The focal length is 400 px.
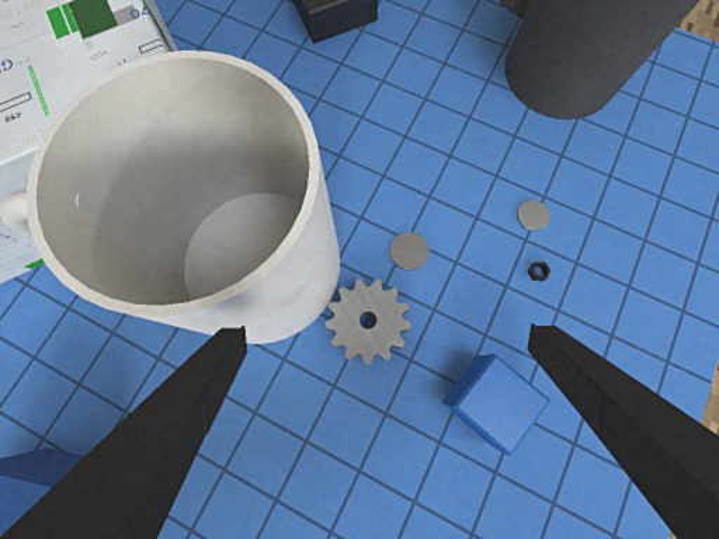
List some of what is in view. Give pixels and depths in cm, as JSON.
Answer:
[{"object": "coin", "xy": [409, 251], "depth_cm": 21.9}, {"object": "mug", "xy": [186, 198], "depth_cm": 19.9}, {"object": "block", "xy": [496, 402], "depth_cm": 17.2}, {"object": "nut", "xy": [542, 267], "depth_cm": 21.5}, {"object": "gear", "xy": [368, 337], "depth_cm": 19.5}]

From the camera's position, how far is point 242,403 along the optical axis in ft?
0.662

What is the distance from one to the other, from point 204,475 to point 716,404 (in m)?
1.298

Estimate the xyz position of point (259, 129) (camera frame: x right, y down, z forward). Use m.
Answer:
(-0.042, -0.058, 0.164)

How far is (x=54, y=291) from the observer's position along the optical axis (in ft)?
0.715

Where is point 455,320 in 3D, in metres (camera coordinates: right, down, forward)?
(0.051, 0.027, 0.211)

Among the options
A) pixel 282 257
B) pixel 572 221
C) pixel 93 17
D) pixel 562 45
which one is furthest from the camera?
pixel 572 221

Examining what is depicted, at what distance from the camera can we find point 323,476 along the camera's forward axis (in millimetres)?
193

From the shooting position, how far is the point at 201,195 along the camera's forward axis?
206 mm

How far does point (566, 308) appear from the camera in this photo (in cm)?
21.2

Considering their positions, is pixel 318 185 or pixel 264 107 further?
pixel 264 107

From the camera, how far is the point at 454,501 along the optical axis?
189 millimetres

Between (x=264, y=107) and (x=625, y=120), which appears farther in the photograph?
(x=625, y=120)

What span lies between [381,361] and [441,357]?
1.24 inches

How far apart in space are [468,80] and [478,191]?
7.6 cm

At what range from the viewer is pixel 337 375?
205mm

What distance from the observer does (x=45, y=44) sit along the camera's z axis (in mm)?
168

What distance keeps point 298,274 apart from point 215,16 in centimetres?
22.9
